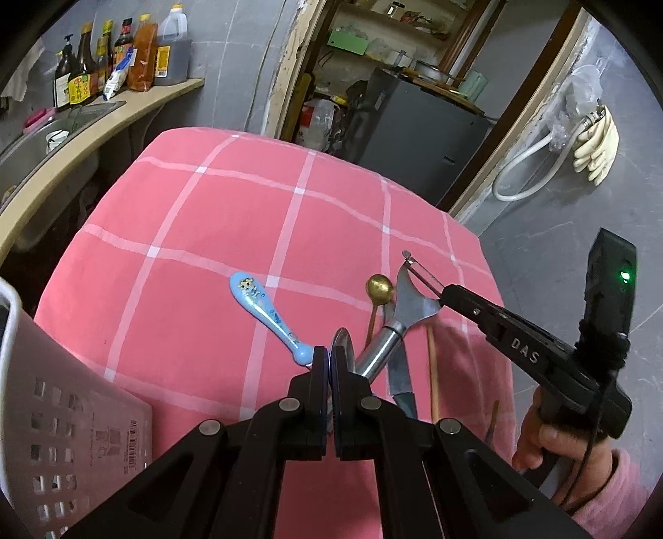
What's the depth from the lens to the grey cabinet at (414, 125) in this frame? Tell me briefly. Its depth is about 87.1 cm.
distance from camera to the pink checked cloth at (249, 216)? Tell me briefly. 21.5 cm.
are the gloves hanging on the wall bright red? no, they're cream-coloured
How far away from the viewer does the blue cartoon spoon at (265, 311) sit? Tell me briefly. The blue cartoon spoon at (265, 311) sits about 18.1 cm away.
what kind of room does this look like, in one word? kitchen
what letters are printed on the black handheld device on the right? white letters reading "DAS"
